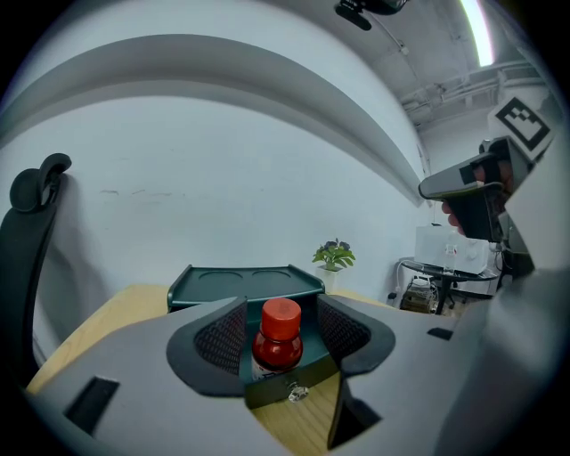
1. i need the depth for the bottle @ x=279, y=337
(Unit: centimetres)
~8.7 cm
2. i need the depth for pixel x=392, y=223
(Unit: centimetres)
~88.5 cm
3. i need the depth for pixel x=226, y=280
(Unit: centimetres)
~21.8 cm
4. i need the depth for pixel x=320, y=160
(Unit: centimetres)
~51.9 cm
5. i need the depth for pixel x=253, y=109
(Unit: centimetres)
~38.2 cm
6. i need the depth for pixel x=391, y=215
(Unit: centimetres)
~87.6 cm
